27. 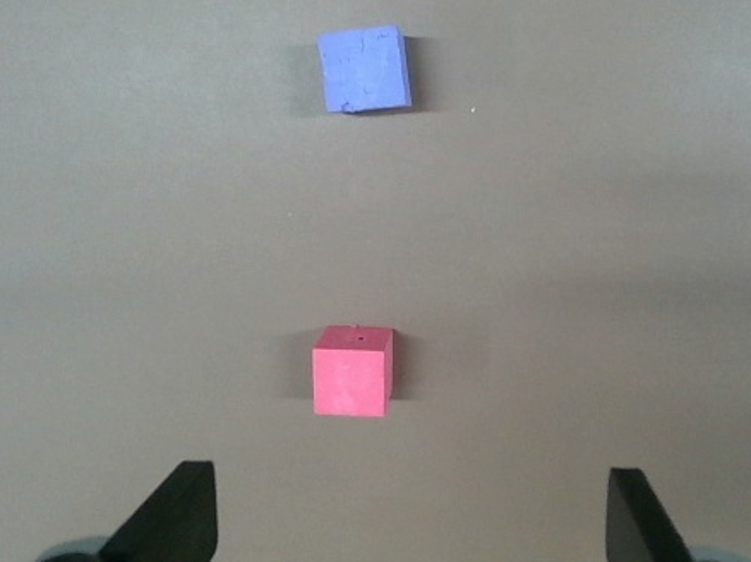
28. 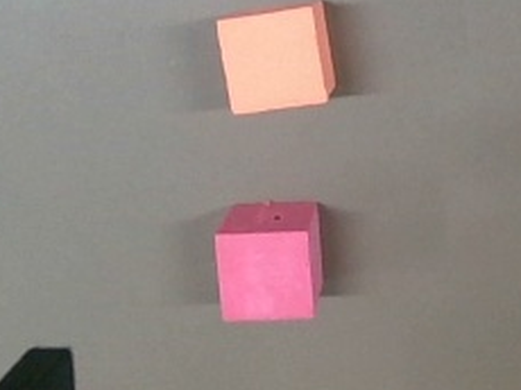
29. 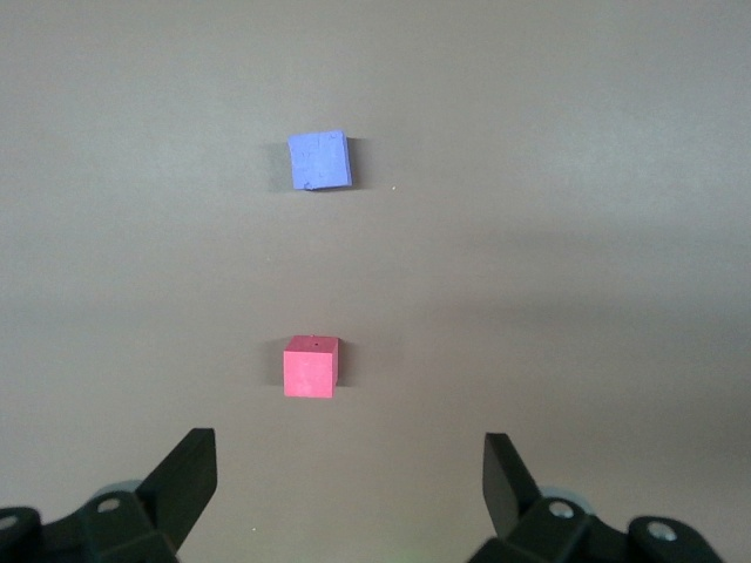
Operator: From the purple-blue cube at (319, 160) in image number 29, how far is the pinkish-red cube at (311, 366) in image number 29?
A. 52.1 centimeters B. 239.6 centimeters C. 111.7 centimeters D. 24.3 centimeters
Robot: D. 24.3 centimeters
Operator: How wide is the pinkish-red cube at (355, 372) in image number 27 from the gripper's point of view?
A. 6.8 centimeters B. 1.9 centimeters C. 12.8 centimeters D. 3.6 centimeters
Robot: A. 6.8 centimeters
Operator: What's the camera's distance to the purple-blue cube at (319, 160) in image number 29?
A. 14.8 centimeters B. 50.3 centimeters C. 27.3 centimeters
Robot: B. 50.3 centimeters
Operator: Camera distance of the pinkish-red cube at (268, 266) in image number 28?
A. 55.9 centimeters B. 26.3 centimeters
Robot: A. 55.9 centimeters
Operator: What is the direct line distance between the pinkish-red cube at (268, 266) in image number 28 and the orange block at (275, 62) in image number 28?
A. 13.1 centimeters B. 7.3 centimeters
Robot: A. 13.1 centimeters
